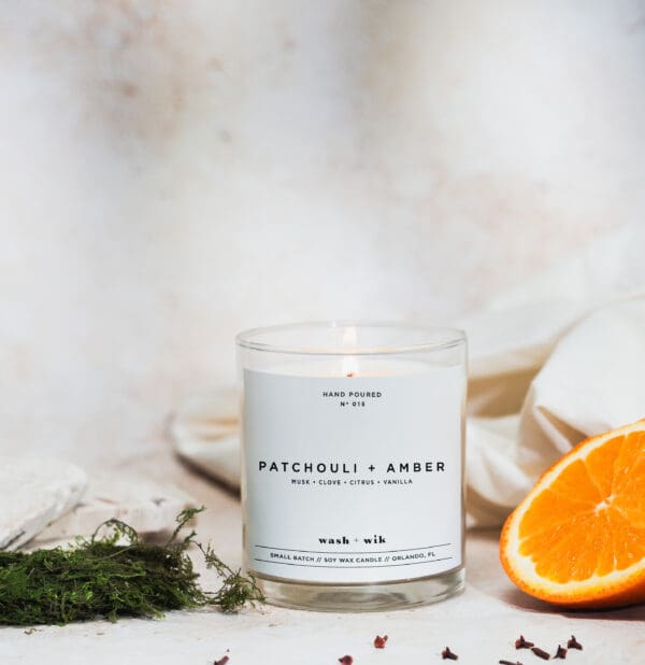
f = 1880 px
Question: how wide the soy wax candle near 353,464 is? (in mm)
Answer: 77 mm

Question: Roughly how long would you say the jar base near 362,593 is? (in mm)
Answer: 68 mm

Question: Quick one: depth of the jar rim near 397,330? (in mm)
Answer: 717 mm

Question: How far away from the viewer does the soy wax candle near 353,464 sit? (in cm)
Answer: 65.5 cm

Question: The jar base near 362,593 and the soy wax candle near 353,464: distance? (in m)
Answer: 0.046 m

